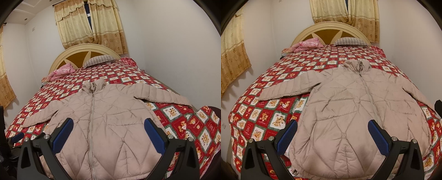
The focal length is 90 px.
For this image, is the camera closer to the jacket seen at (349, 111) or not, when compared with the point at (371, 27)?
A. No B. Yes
B
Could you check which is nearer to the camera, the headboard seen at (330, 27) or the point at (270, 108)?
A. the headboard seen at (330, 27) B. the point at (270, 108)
B
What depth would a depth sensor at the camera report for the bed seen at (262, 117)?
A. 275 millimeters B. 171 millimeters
A
